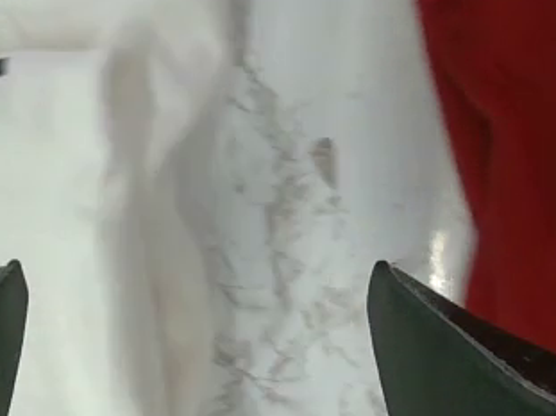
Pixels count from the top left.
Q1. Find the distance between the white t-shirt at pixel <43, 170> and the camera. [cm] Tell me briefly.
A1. About 19.4 cm from the camera.

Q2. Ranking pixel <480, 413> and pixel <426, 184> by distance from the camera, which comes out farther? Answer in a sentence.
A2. Pixel <426, 184> is further away.

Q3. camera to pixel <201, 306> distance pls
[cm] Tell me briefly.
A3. Maybe 21.7 cm.

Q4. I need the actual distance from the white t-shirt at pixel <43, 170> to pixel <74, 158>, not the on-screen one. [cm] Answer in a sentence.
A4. I'd say 1.0 cm.

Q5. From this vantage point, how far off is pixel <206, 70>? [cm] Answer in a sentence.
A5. I'd say 20.6 cm.

